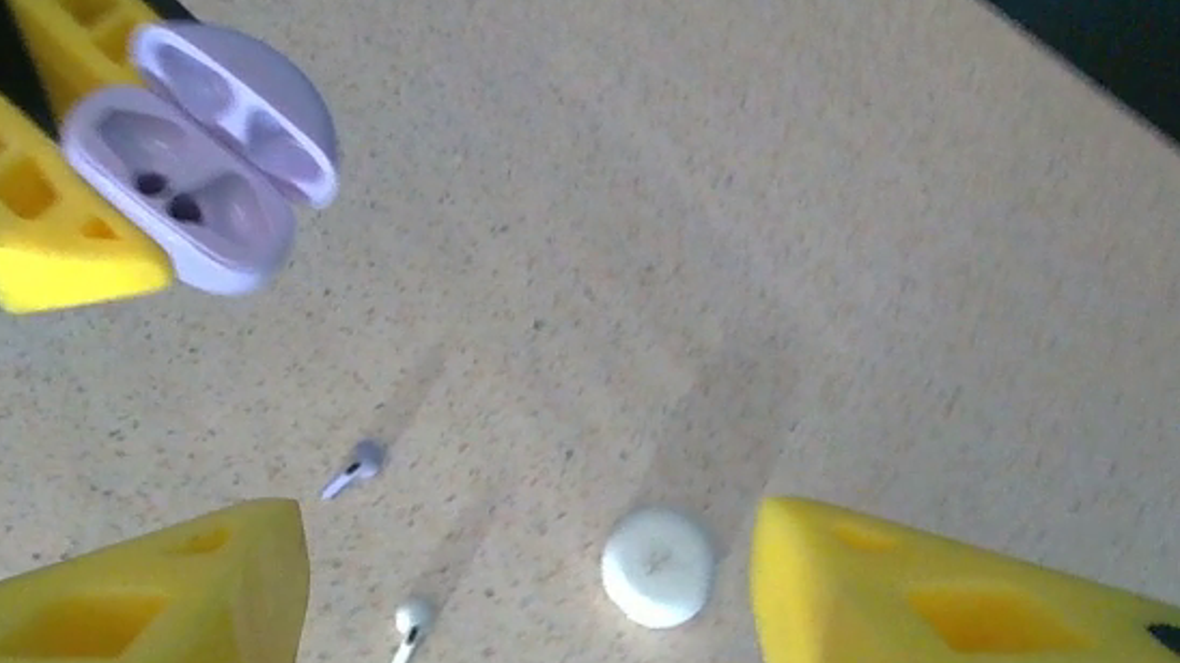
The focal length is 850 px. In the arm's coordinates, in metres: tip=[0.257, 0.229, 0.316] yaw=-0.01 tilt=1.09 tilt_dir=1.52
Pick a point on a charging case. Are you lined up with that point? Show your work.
Charging case: at (203, 153)
Where the gripper would land if lowered straight down: below the image
Offset right in the image ≈ -0.061 m
Offset up in the image ≈ 0.083 m
Image right, in the arm's axes = (cos(yaw), sin(yaw)) = (cos(-0.01), sin(-0.01)) = (1.000, -0.010)
Image up, in the arm's axes = (-sin(yaw), cos(yaw)) = (0.010, 1.000)
Move = offset right × image right + offset up × image up = -0.061 × (1.000, -0.010) + 0.083 × (0.010, 1.000) = (-0.060, 0.084) m
Goal = tip + move = (0.257, 0.229) + (-0.060, 0.084) = (0.197, 0.313) m
Distance to move = √((-0.060)² + 0.084²) = 0.103 m
Lined up (within 0.02 m)? 0.103 ≥ 0.02, so no
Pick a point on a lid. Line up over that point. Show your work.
Lid: at (237, 87)
Where the gripper would land if lowered straight down: below the image
Offset right in the image ≈ -0.053 m
Offset up in the image ≈ 0.089 m
Image right, in the arm's axes = (cos(yaw), sin(yaw)) = (cos(-0.01), sin(-0.01)) = (1.000, -0.010)
Image up, in the arm's axes = (-sin(yaw), cos(yaw)) = (0.010, 1.000)
Move = offset right × image right + offset up × image up = -0.053 × (1.000, -0.010) + 0.089 × (0.010, 1.000) = (-0.052, 0.090) m
Goal = tip + move = (0.257, 0.229) + (-0.052, 0.090) = (0.205, 0.319) m
Distance to move = √((-0.052)² + 0.090²) = 0.104 m
Already lined up (within 0.02 m)? 0.104 ≥ 0.02, so no
